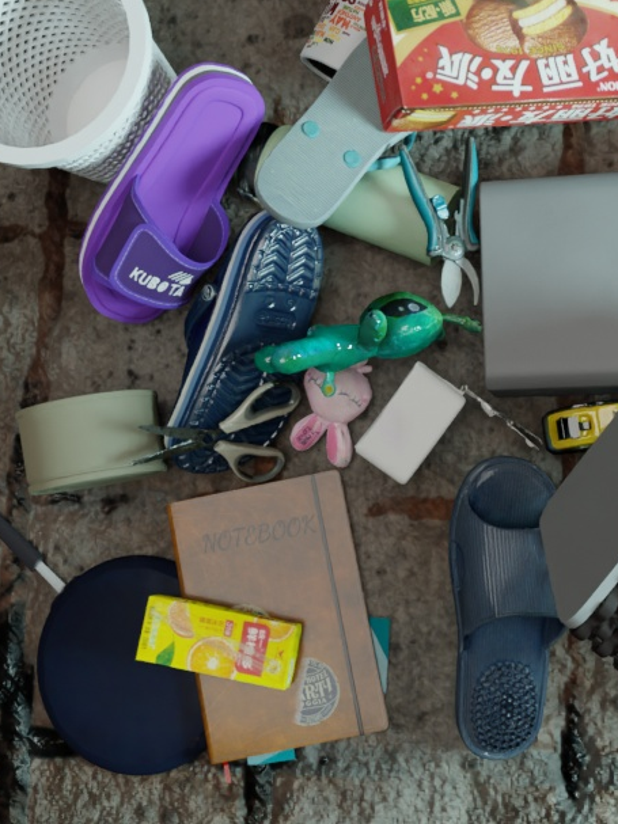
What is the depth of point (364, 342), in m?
1.04
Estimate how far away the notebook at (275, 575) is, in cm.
111.7
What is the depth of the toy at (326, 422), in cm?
112.8
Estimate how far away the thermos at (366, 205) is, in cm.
113.8
